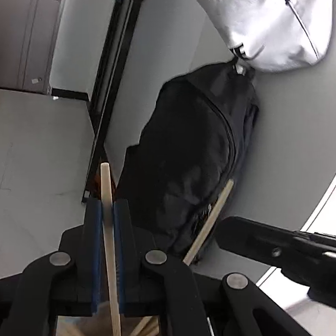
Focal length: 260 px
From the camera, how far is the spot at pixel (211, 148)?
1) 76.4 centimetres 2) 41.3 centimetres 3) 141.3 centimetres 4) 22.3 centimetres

2

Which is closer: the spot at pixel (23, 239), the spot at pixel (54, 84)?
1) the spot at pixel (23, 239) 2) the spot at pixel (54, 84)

1

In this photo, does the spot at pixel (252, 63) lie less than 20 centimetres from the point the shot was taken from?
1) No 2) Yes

1

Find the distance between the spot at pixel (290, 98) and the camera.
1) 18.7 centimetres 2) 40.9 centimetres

2

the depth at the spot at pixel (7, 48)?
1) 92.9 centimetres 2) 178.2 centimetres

2

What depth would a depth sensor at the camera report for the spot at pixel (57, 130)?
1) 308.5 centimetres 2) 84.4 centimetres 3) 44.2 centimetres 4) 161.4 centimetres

4

